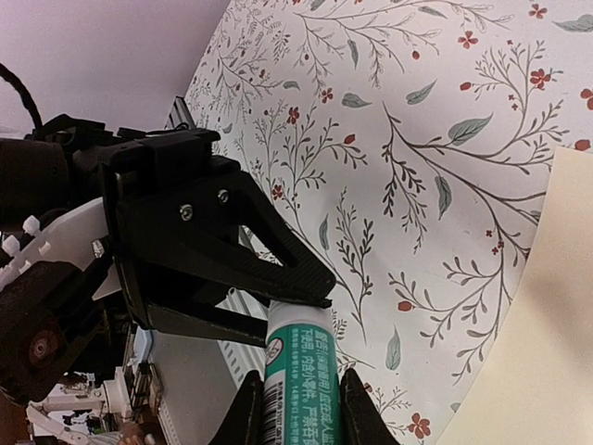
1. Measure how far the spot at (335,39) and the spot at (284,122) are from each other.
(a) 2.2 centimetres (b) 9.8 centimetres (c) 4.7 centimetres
(b) 9.8 centimetres
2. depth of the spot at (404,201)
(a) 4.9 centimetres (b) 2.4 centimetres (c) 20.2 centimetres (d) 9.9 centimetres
(c) 20.2 centimetres
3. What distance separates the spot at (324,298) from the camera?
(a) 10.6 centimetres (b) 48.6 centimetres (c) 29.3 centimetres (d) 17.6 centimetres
(a) 10.6 centimetres
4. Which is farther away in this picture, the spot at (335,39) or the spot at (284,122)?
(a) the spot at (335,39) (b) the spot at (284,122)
(b) the spot at (284,122)
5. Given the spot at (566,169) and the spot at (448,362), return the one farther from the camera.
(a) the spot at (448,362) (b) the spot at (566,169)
(a) the spot at (448,362)
